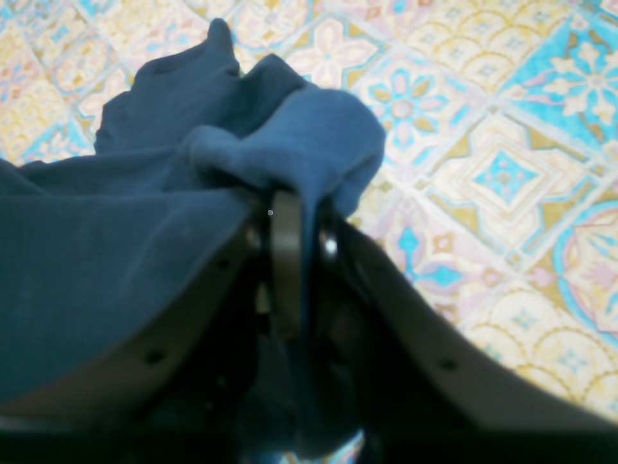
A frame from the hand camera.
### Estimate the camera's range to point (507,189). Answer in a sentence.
Point (507,189) lies at roughly 23.5 centimeters from the camera.

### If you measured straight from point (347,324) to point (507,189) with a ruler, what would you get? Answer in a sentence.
The distance of point (347,324) from point (507,189) is about 19.7 centimeters.

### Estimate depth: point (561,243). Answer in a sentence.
Measured from the camera, point (561,243) is 21.6 centimeters away.

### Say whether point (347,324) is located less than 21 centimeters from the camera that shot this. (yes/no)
yes

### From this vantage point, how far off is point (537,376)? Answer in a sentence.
The z-distance from the camera to point (537,376) is 19.7 centimeters.

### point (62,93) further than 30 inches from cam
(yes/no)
no

